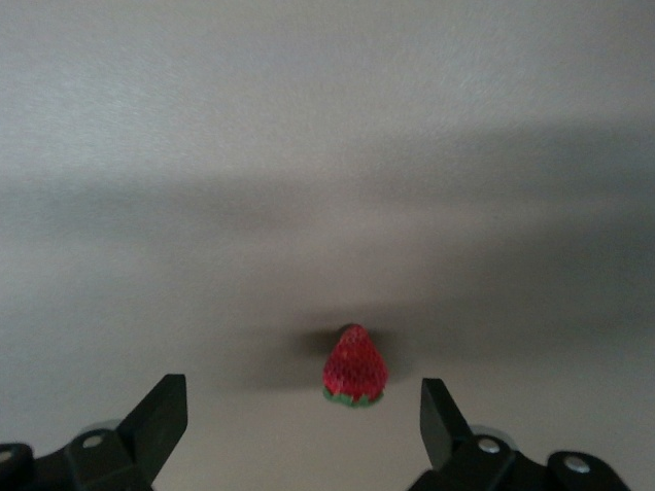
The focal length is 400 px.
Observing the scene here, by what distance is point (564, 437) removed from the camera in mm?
216

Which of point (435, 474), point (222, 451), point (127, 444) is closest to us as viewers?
point (435, 474)

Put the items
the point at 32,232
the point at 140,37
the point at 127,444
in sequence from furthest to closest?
the point at 32,232 → the point at 140,37 → the point at 127,444

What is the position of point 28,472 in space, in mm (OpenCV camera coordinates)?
(-74, 57, 99)

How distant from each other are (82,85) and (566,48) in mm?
209

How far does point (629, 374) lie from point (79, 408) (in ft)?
0.96

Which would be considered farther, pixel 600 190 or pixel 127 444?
pixel 600 190

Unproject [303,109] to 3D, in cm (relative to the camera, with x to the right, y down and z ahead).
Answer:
(-1.1, -6.0, 17.6)

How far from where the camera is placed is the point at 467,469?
0.09 m

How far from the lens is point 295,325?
20.2 cm

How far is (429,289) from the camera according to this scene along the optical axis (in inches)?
7.71

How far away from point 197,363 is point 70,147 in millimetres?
120

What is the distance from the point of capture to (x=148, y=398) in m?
0.13

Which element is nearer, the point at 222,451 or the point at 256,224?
the point at 256,224

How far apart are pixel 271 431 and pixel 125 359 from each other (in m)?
0.09

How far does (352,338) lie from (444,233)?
0.07 m

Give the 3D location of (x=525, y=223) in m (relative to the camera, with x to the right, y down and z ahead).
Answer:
(0.094, -0.010, 0.187)

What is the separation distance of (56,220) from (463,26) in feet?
0.67

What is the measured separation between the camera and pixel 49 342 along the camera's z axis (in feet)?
0.67

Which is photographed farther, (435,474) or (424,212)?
(424,212)

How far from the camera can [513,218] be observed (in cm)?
18.7

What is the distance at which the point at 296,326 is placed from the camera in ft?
0.66

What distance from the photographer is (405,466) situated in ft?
0.73
